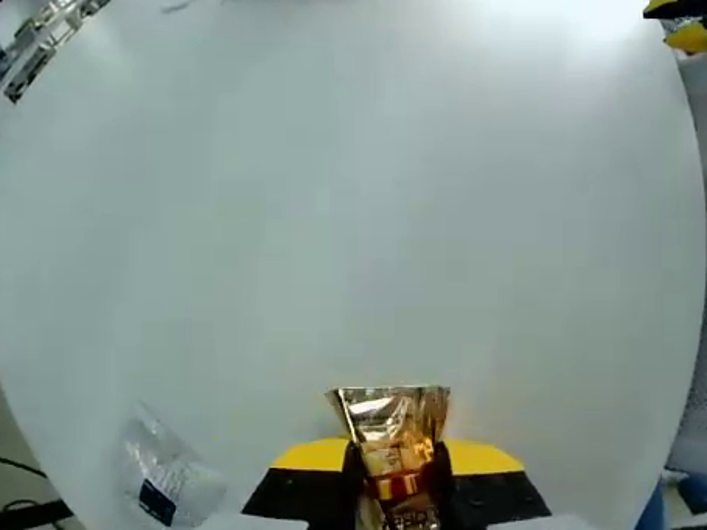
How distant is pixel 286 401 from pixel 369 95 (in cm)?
16.7

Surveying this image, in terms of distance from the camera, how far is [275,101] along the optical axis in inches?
7.19

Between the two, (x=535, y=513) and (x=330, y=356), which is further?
(x=330, y=356)

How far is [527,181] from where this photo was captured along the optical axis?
0.488 feet

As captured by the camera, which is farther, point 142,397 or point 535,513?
point 142,397

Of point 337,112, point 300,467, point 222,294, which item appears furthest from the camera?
point 337,112

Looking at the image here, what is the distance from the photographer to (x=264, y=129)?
0.577ft

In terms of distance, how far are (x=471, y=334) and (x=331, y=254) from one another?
7.0 cm

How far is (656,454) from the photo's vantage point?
95 millimetres

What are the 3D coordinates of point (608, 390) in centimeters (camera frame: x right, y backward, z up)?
(11.9, -11.2, -5.8)

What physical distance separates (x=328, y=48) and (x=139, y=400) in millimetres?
245

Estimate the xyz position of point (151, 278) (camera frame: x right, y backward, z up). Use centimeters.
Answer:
(-11.0, -15.5, -0.5)

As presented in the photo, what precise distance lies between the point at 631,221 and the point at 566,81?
11.3 centimetres

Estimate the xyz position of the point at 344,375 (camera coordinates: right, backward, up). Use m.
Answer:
(-0.004, -0.130, -0.045)

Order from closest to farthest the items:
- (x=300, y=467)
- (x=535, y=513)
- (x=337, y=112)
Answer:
1. (x=535, y=513)
2. (x=300, y=467)
3. (x=337, y=112)

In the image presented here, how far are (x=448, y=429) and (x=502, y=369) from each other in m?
0.034

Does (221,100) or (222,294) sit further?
(221,100)

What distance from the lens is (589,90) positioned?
0.552ft

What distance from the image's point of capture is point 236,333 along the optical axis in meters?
0.140

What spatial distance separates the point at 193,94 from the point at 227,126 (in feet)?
0.202

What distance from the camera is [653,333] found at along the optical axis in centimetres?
11.6

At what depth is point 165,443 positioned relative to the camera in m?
0.127

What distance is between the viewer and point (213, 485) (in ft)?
0.391
